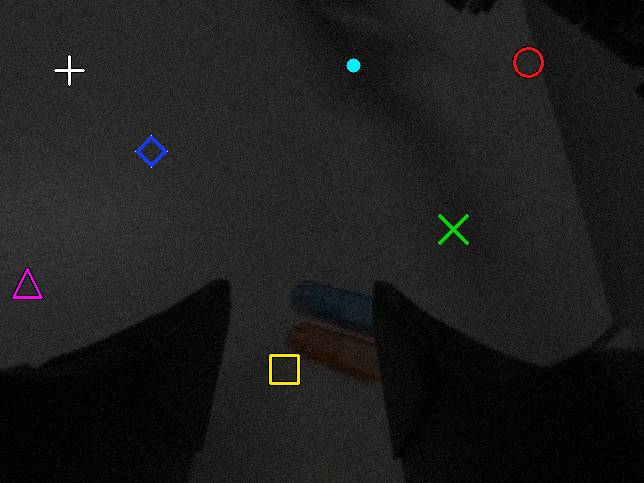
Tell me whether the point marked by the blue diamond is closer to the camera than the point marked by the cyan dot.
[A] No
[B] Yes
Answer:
B
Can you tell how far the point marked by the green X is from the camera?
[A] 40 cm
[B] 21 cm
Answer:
A
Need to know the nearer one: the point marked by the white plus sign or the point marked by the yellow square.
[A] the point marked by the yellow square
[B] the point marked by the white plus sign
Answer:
B
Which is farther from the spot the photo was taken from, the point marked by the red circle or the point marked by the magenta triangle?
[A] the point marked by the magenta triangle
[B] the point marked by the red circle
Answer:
B
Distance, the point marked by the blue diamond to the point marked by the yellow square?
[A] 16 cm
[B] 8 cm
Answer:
A
